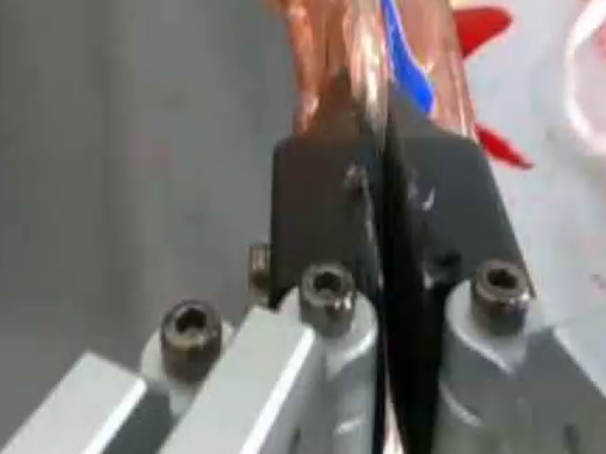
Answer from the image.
Input: Depth of the spot at pixel (183, 206) from the viewer, in mm? Roughly is fine.
Output: The depth of the spot at pixel (183, 206) is 228 millimeters.
Input: Depth of the spot at pixel (561, 72) from the viewer, in mm? Roughly is fine.
Output: The spot at pixel (561, 72) is at a depth of 359 millimeters.
Input: Length of the straight line joining the spot at pixel (333, 70) and the spot at pixel (52, 255), in mm? Roughly is fine.
Output: A straight line from the spot at pixel (333, 70) to the spot at pixel (52, 255) would be 91 millimeters long.
Input: Quick one: depth of the spot at pixel (333, 70), in mm? Roughly is fine.
Output: The spot at pixel (333, 70) sits 132 millimeters from the camera.
Input: Straight-line distance, the spot at pixel (267, 91) to the spot at pixel (183, 206), in mm? Roughly is fine.
Output: Going straight from the spot at pixel (267, 91) to the spot at pixel (183, 206) covers 83 millimeters.
Input: Does the spot at pixel (163, 109) appear deeper in the image than the spot at pixel (577, 210)?
Output: No
